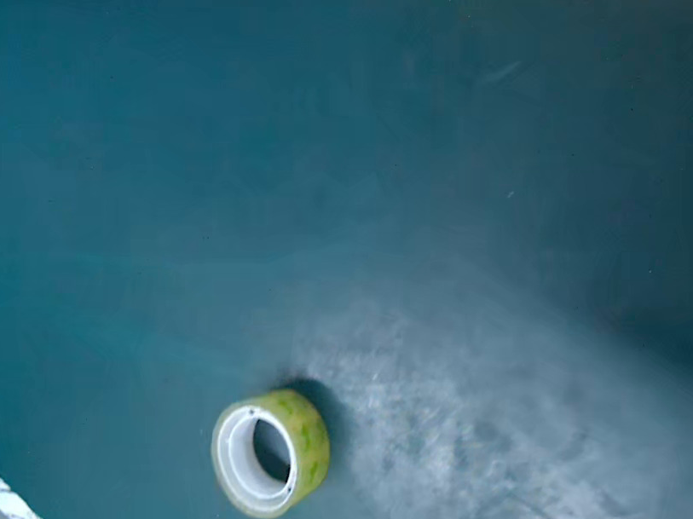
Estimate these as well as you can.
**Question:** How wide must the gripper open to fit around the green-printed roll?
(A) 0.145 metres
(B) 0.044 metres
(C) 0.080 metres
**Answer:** B

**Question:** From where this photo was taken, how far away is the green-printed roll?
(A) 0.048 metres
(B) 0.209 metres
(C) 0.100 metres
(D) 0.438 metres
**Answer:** B

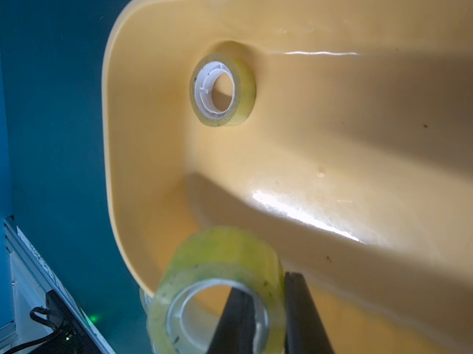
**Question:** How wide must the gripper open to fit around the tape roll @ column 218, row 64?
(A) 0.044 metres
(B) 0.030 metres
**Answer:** A

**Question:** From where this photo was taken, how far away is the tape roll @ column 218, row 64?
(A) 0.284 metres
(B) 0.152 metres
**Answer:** B

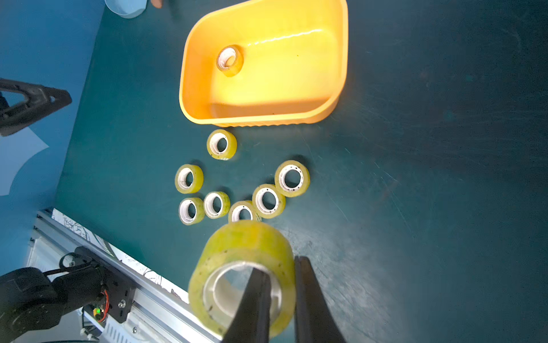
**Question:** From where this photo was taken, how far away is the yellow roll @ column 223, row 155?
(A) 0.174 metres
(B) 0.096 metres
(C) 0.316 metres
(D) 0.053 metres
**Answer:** C

